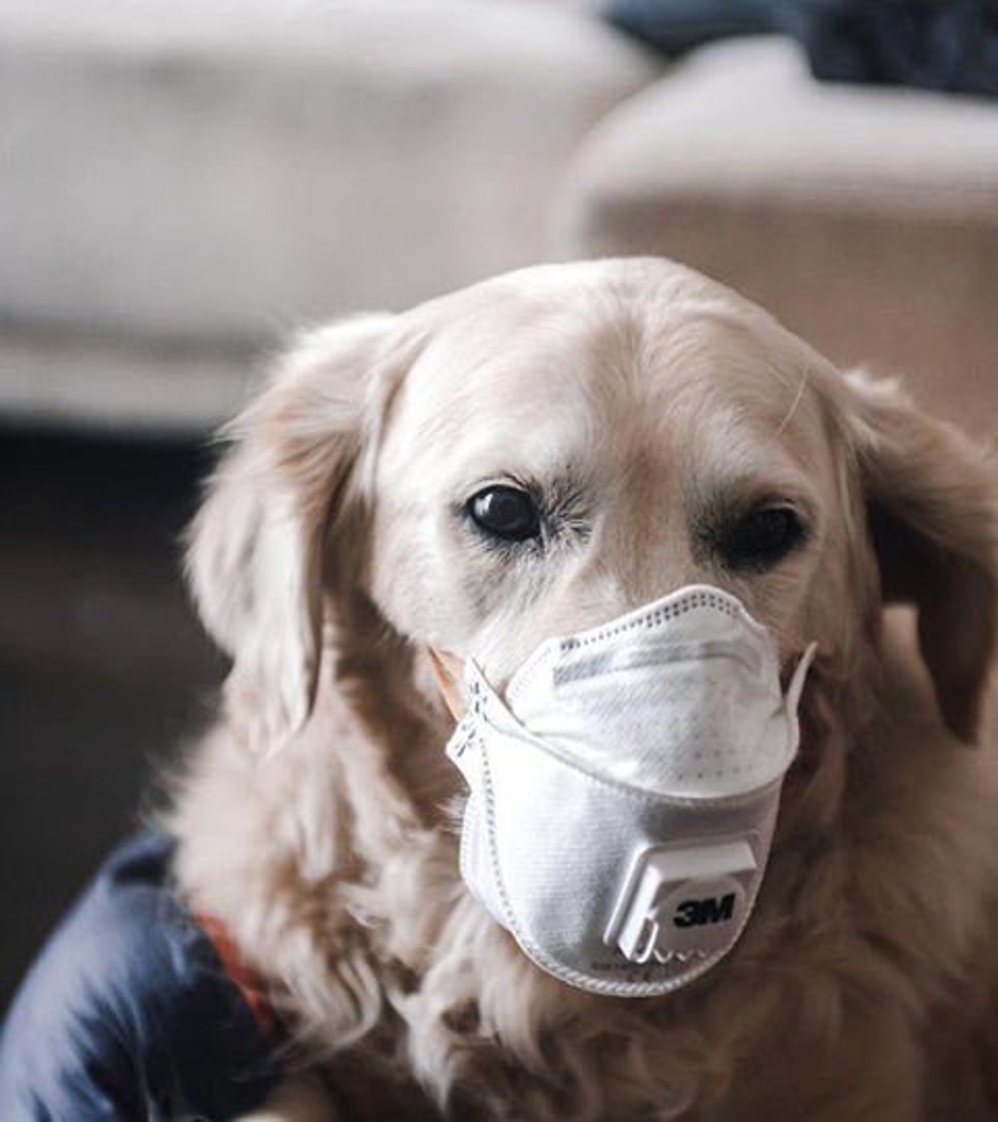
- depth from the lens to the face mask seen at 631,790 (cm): 80.0
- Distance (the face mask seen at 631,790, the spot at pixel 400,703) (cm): 17.7
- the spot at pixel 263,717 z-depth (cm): 95.9
